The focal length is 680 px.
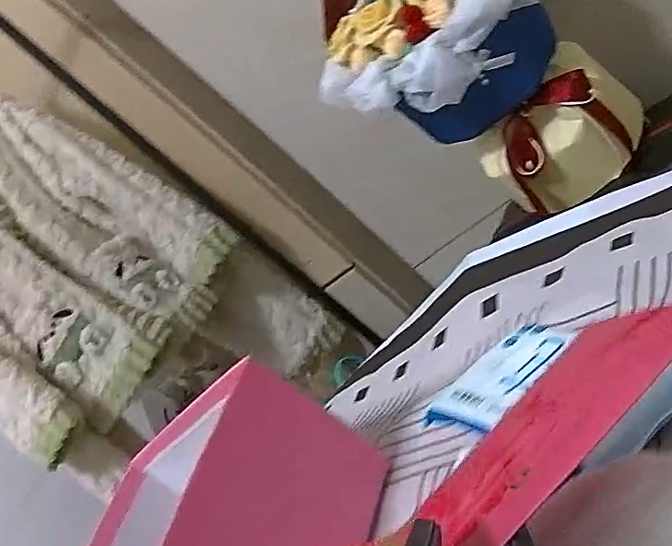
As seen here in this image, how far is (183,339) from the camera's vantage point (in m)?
1.218

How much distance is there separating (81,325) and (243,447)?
2.834 feet

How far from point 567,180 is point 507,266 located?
0.317m

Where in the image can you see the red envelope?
[566, 418]

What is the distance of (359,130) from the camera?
104.3 centimetres

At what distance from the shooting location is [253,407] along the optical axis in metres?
0.371

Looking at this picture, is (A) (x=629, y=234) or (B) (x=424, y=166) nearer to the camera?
(A) (x=629, y=234)

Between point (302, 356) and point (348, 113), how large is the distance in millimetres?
558

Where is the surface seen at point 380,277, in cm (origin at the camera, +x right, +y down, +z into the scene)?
(8.7, 0.9, 136.4)

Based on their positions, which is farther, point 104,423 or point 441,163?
point 104,423

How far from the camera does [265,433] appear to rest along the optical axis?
0.366 m

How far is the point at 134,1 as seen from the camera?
1.027 metres

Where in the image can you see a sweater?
[41, 261]

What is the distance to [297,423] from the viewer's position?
15.09 inches

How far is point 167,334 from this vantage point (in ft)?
3.912

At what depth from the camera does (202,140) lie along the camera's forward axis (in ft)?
4.208

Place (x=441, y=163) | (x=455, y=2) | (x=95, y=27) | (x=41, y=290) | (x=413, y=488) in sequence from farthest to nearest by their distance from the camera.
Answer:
(x=95, y=27) > (x=41, y=290) > (x=441, y=163) > (x=455, y=2) > (x=413, y=488)

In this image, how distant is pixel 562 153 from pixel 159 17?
0.681 m

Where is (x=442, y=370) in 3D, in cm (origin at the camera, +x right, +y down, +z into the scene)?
(6.8, 6.3, 43.5)
